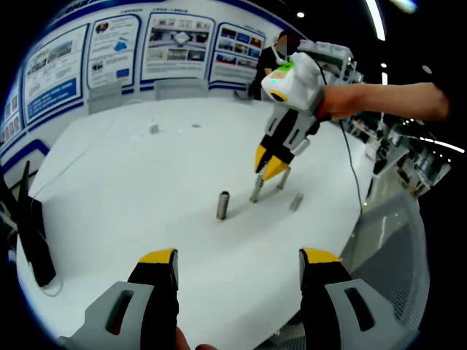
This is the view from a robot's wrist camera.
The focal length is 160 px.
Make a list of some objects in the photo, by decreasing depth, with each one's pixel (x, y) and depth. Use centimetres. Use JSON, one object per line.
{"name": "blue white poster", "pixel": [238, 50], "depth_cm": 185.2}
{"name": "grey mesh chair", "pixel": [174, 88], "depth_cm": 91.0}
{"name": "silver metal cylinder", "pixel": [296, 202], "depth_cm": 30.9}
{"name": "silver metal cylinder", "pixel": [259, 183], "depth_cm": 27.1}
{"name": "silver metal cylinder", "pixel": [224, 197], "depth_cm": 22.2}

